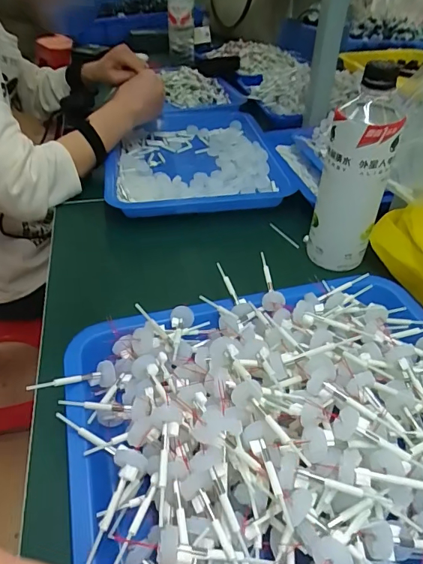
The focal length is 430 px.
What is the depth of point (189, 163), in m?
0.684
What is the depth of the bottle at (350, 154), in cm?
46.1
